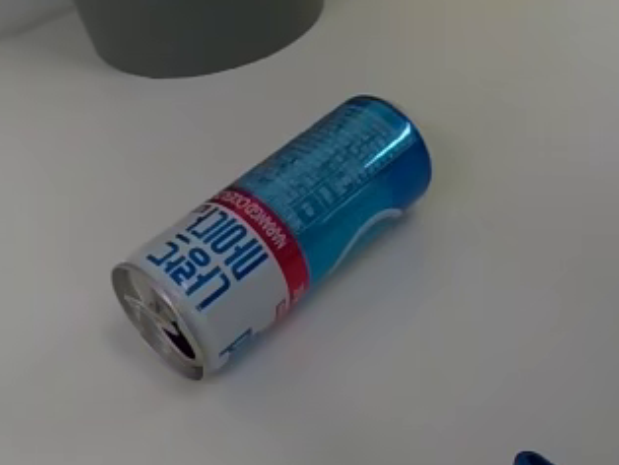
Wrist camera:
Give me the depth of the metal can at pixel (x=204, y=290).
26.4 cm

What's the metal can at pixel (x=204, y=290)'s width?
5.0 cm

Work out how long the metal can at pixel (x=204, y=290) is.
13.7 cm

